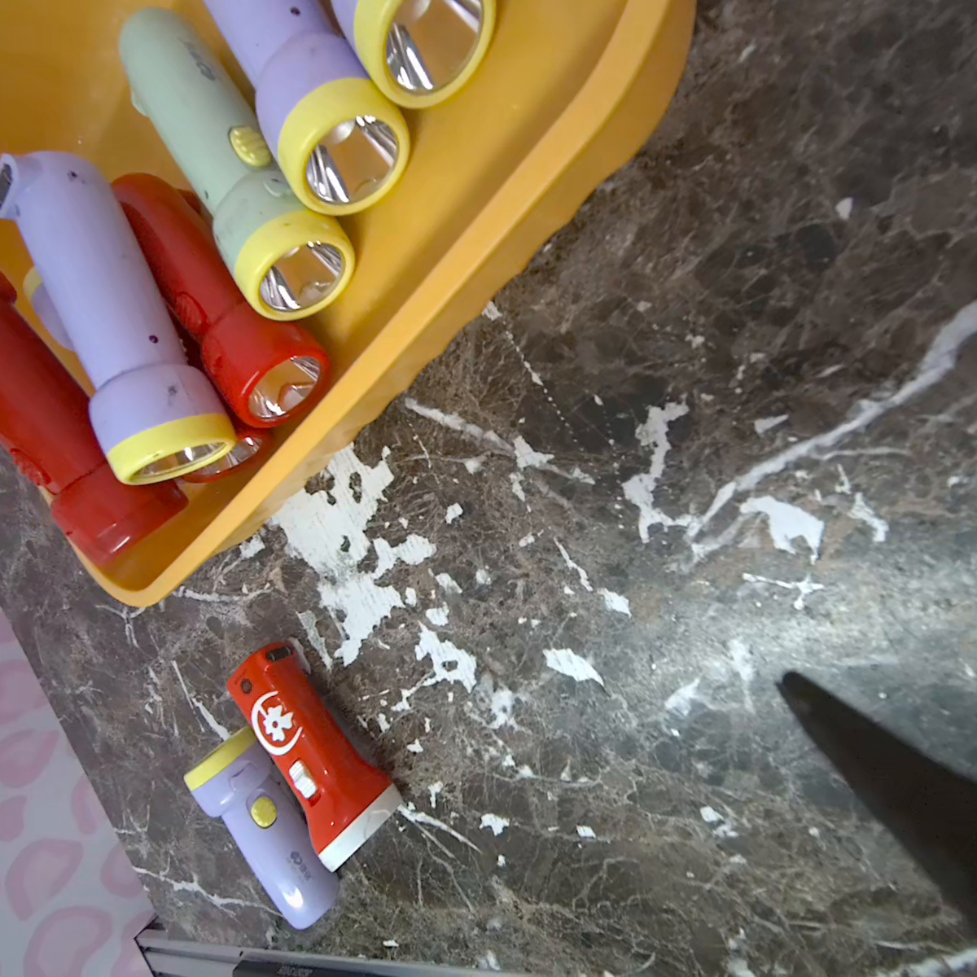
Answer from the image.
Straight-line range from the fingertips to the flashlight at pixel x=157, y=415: 17.9 cm.
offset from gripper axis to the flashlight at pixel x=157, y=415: Left: 13.1 cm; up: 2.3 cm.
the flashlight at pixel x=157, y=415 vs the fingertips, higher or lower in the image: Higher.
